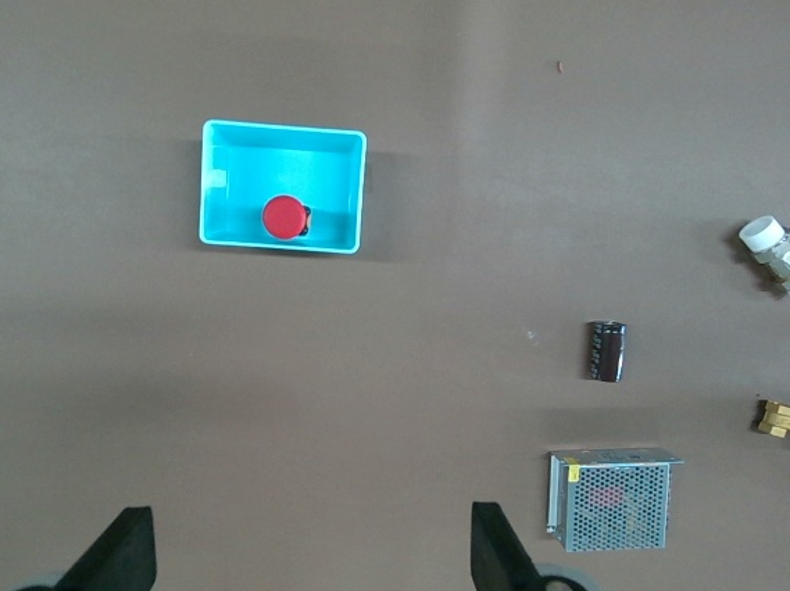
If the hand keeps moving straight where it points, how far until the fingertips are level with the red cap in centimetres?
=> 32.3
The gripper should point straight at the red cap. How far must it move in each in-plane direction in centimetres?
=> 4.7 left; 12.0 up
